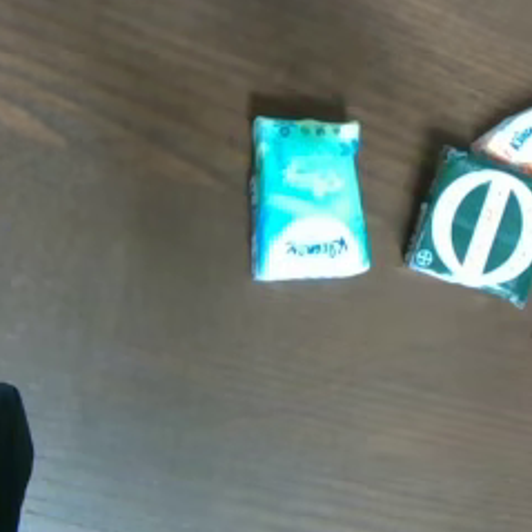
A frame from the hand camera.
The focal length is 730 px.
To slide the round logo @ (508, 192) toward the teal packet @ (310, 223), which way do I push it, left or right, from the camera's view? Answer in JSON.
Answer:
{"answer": "left"}
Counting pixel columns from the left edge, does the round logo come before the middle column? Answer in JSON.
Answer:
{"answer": "no"}
